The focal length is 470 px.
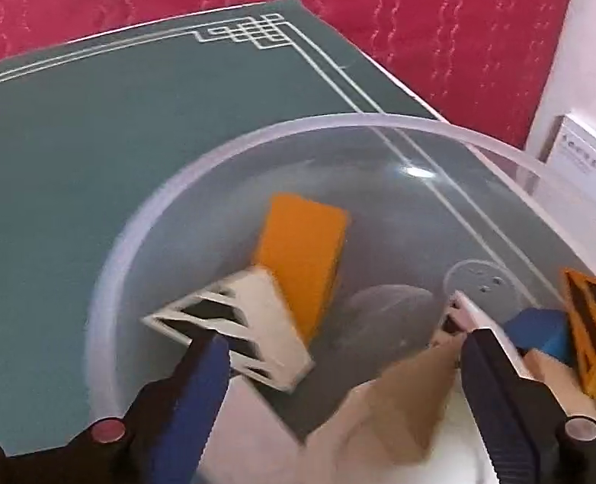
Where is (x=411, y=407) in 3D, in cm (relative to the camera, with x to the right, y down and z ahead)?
(3.3, 5.1, 13.4)

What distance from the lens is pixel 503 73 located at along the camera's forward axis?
64.6cm

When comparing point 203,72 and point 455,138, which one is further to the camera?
point 203,72

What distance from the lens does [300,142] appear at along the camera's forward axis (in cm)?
22.0

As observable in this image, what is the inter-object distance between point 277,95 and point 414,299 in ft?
0.576

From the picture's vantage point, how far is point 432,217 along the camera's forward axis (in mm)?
230

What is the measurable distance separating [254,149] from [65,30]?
29.0 cm

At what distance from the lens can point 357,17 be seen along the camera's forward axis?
1.581 feet

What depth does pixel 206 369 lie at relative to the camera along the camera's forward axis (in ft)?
0.340

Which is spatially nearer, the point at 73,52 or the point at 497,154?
the point at 497,154

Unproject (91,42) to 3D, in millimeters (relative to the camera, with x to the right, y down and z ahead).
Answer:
(-188, -172, 361)

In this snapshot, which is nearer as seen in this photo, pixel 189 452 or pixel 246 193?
pixel 189 452

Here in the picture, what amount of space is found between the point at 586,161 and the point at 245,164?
2.419 feet

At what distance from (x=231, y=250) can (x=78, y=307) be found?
0.074 meters

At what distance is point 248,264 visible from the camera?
204 millimetres

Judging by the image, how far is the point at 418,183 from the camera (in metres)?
0.239

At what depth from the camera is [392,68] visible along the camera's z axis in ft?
1.799
